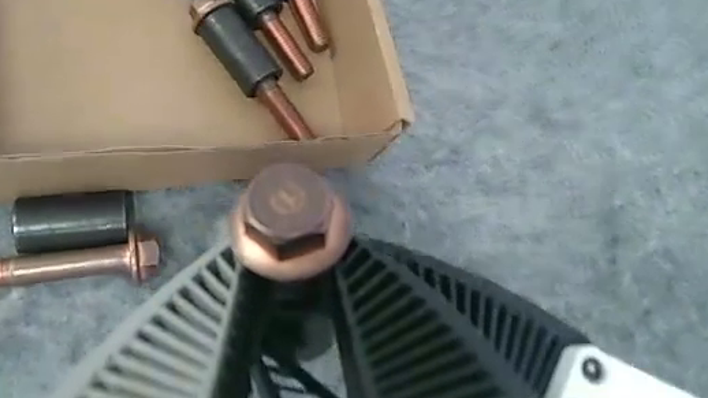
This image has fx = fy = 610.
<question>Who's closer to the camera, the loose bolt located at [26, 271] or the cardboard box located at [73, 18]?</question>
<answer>The loose bolt is in front.</answer>
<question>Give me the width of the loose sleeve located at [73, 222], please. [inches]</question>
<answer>My estimate is 0.7 inches.</answer>
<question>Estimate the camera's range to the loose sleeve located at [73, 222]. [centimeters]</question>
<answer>19.9 centimeters.</answer>
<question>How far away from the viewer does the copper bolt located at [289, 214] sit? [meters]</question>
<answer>I'd say 0.113 meters.</answer>
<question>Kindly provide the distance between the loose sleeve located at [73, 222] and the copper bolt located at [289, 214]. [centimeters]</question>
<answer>Estimated: 11.6 centimeters.</answer>
